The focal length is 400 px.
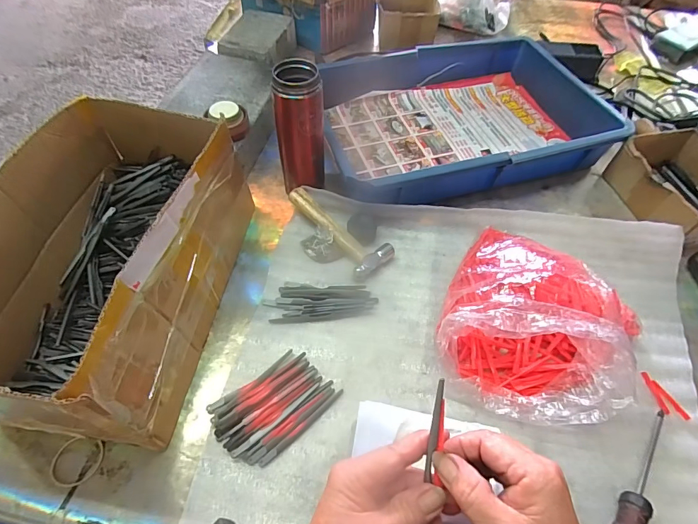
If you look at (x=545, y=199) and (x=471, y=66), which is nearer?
(x=545, y=199)

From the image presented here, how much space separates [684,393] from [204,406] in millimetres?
504

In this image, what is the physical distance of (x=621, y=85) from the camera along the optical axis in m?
0.76

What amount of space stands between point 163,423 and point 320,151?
0.36 metres

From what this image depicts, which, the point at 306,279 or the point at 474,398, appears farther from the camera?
the point at 306,279

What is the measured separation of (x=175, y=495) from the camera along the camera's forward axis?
1.151 ft

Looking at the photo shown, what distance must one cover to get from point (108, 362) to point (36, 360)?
18.2cm

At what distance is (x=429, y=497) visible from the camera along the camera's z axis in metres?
0.25

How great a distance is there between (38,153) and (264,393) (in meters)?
0.34

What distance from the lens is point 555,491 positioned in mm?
222

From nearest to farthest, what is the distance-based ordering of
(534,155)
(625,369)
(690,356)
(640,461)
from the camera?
(625,369) → (640,461) → (690,356) → (534,155)

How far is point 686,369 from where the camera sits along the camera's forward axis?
0.44m

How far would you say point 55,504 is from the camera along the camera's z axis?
1.132ft

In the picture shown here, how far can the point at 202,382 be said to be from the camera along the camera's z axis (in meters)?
0.41

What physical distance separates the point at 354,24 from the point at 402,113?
268 mm

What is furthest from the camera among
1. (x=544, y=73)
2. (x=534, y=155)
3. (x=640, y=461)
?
(x=544, y=73)

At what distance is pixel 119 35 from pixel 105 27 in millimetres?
112

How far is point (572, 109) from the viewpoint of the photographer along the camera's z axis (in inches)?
26.01

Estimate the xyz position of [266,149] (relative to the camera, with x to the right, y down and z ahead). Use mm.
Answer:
(-131, -177, 625)

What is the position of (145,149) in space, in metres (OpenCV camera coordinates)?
(-0.254, -0.140, 0.491)

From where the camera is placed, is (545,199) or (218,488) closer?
(218,488)

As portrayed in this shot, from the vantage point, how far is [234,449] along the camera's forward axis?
0.37 meters

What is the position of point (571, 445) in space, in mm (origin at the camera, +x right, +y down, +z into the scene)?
(219, 181, 392)
